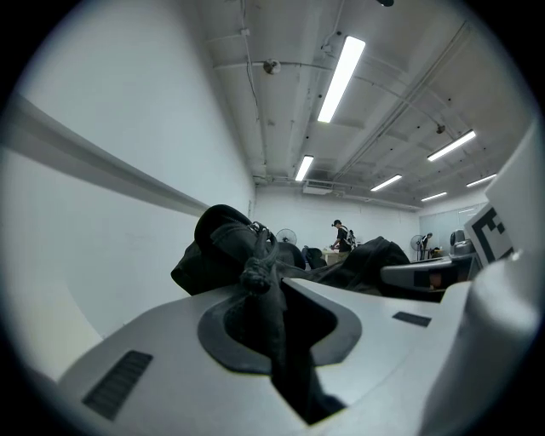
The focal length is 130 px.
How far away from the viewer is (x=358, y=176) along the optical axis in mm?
3987

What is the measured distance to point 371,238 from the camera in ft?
14.012

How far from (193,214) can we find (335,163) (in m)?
3.756

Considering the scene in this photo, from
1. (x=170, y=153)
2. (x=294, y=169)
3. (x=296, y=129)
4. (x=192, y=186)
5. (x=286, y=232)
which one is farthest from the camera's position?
(x=286, y=232)

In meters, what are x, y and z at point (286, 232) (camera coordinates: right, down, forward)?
(0.477, 0.540, 4.262)

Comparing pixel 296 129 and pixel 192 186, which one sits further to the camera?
pixel 296 129

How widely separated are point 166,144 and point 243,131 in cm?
180.3

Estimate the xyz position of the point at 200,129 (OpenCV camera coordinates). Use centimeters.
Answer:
(-77.3, -94.0, 112.4)

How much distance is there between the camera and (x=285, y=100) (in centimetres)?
168.1

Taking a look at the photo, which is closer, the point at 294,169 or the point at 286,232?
the point at 294,169

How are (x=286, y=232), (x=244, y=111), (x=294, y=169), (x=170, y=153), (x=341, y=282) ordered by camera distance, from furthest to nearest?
(x=286, y=232)
(x=294, y=169)
(x=244, y=111)
(x=170, y=153)
(x=341, y=282)

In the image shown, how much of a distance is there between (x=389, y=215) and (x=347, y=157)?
12.094 feet

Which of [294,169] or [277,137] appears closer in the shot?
[277,137]

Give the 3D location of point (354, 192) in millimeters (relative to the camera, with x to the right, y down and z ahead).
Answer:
(2948, -861, 4107)

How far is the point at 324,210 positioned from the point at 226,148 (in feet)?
12.603

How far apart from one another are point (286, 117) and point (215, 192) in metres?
1.871

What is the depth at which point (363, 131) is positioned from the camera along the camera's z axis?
2083mm

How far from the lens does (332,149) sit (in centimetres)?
282.8

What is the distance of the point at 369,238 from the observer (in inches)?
168.22

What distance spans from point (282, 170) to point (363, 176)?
9.549ft

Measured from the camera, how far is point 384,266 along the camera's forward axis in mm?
151

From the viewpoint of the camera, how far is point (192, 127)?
0.987 metres

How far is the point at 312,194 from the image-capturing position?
15.065 feet
